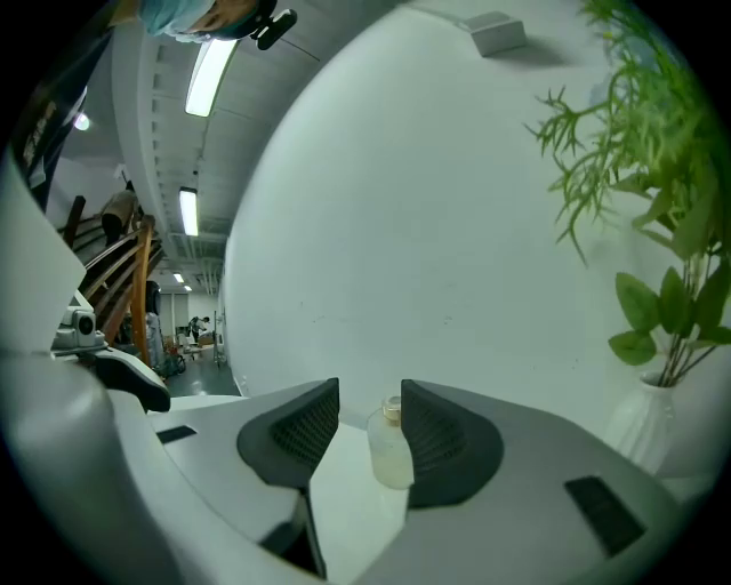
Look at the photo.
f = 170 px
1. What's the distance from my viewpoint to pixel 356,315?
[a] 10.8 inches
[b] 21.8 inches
a
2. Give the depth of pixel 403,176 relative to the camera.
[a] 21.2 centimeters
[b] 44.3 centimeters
a
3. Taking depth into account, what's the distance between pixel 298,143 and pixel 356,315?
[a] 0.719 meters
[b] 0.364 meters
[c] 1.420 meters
a
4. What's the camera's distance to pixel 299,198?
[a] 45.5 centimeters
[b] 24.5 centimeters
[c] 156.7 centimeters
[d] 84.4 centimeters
a
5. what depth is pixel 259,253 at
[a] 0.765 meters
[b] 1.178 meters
a
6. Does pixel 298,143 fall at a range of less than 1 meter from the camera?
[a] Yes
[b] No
a
